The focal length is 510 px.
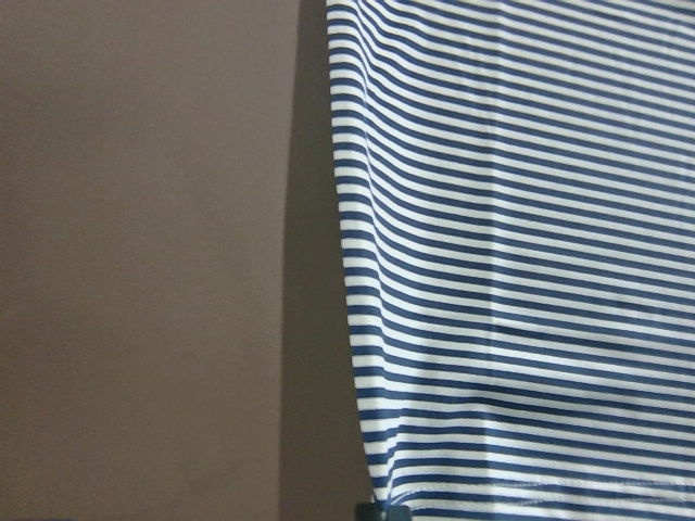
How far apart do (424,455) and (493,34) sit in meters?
0.18

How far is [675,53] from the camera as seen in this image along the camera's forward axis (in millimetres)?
238

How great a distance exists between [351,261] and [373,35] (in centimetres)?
10.4

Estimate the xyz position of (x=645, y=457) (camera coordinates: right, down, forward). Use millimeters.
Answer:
(127, 83, 214)

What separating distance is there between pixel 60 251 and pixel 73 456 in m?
0.07

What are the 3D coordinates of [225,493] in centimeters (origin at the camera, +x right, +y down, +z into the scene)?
(-4.6, 8.5, 18.7)

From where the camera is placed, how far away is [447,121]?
0.22m

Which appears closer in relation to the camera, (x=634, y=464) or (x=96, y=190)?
(x=96, y=190)

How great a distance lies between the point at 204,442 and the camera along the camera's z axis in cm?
18.8

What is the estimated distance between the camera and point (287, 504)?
0.625 feet

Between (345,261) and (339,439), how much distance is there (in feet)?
0.24

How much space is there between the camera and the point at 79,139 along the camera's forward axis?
0.628 feet

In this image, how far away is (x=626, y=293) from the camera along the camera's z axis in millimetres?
221

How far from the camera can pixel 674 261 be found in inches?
8.91

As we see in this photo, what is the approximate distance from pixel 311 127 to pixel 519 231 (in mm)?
98

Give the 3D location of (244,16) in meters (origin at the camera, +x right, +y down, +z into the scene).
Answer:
(-0.042, -0.101, 0.206)

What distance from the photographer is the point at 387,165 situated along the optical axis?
0.21m

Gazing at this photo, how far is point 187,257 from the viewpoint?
0.19m

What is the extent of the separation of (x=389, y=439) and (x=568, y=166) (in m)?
0.14

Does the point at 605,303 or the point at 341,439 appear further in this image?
the point at 605,303

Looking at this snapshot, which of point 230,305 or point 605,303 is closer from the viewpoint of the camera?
point 230,305
